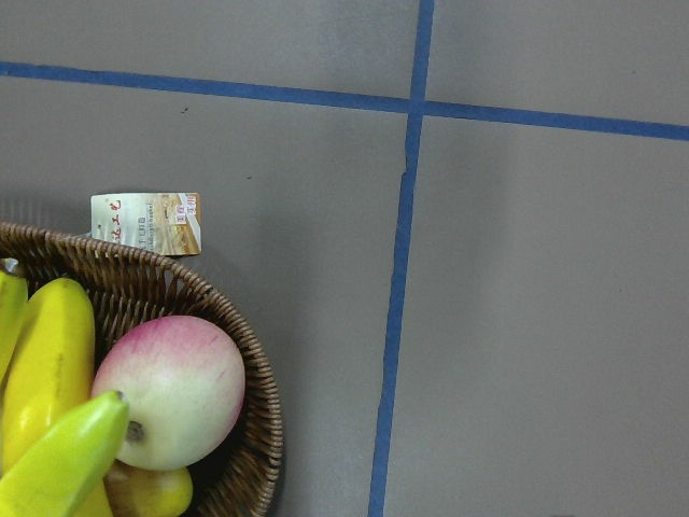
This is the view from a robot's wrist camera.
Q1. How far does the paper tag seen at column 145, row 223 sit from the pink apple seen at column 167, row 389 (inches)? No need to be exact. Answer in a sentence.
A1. Taking depth into account, the pink apple seen at column 167, row 389 and the paper tag seen at column 145, row 223 are 5 inches apart.

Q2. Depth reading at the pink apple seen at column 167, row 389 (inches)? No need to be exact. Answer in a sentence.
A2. The camera depth at the pink apple seen at column 167, row 389 is 10 inches.

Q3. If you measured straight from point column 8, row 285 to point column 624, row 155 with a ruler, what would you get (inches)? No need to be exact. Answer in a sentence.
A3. The distance separating point column 8, row 285 and point column 624, row 155 is roughly 15 inches.

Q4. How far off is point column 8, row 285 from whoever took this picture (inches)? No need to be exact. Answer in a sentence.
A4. The estimated depth of point column 8, row 285 from the camera is 10 inches.

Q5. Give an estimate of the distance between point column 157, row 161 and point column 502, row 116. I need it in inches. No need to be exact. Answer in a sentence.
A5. The straight-line distance between point column 157, row 161 and point column 502, row 116 is 9 inches.

